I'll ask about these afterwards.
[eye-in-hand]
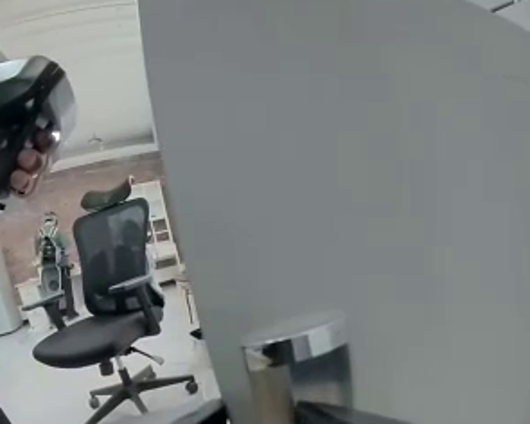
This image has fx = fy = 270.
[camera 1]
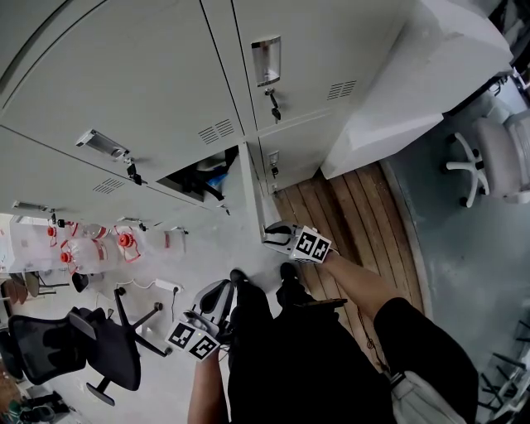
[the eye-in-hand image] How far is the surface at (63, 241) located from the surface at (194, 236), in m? approximately 4.55m
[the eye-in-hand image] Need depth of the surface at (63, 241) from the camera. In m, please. approximately 3.53m
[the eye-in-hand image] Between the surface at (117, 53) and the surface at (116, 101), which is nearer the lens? the surface at (117, 53)
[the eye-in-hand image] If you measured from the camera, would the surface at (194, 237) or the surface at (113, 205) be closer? the surface at (194, 237)
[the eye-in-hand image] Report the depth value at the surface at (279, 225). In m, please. approximately 0.11m
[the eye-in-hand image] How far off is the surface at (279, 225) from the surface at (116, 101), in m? approximately 4.27m
